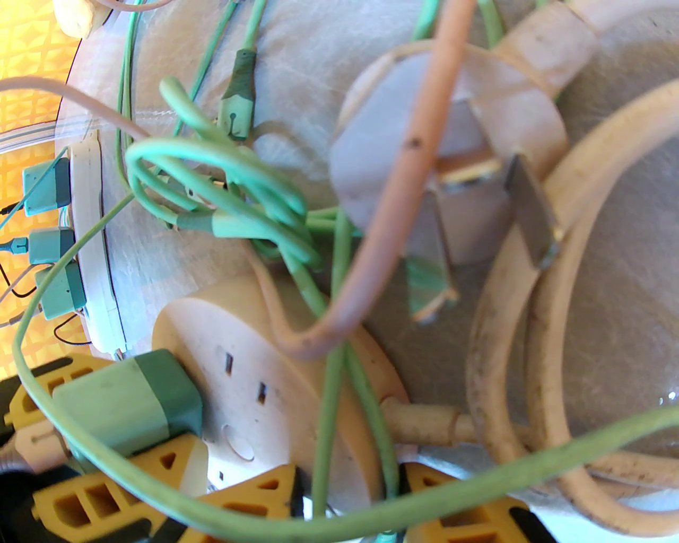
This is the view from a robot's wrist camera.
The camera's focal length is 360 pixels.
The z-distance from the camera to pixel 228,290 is 0.092 m.
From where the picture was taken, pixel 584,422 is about 0.064 m away.
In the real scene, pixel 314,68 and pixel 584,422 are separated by 0.115 m, point to point.
